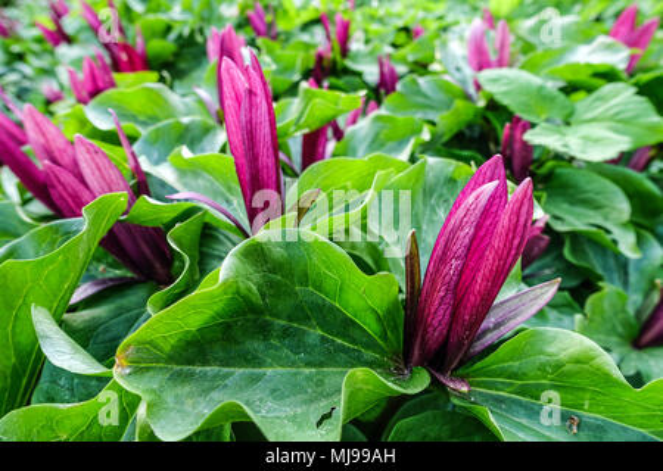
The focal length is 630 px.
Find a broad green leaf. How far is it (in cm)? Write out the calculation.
Pixel: (271, 345)
Opposite edges: (118, 380), (401, 315)
Size in pixels = √((401 − 118)² + (380 − 315)²) = 290 px
Actual size ≈ 9.5 cm
Depth = focal length × actual size ÷ size in pixels = 630 × 9.5 ÷ 290 = 20.6 cm
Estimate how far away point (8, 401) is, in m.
0.241
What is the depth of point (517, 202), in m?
0.196
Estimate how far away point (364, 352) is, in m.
0.222
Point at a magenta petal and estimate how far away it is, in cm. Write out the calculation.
Pixel: (489, 274)
Opposite edges: (444, 371), (531, 181)
Size in pixels = √((531 − 444)² + (371 − 181)²) = 209 px
Actual size ≈ 6.7 cm
Depth = focal length × actual size ÷ size in pixels = 630 × 6.7 ÷ 209 = 20.2 cm
